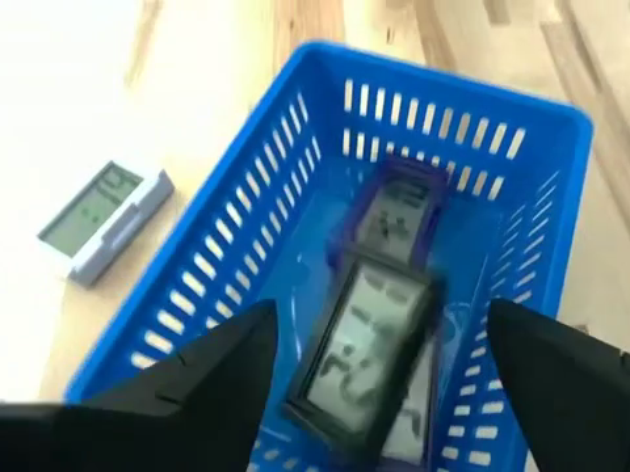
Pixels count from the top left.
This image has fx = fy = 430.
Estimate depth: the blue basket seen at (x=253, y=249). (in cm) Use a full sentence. Seen from the camera, the blue basket seen at (x=253, y=249) lies at a depth of 17.3 cm.
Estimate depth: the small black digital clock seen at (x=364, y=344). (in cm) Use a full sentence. Seen from the camera, the small black digital clock seen at (x=364, y=344) lies at a depth of 14.2 cm.
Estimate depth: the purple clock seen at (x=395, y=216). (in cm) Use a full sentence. Seen from the camera, the purple clock seen at (x=395, y=216) lies at a depth of 17.7 cm.
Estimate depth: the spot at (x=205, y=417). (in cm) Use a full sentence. Seen from the camera, the spot at (x=205, y=417) lies at a depth of 6.6 cm.
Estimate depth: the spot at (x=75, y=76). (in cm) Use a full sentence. Seen from the camera, the spot at (x=75, y=76) lies at a depth of 25.8 cm.
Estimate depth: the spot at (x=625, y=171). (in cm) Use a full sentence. Seen from the camera, the spot at (x=625, y=171) lies at a depth of 19.3 cm.
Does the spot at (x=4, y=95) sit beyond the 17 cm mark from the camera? yes
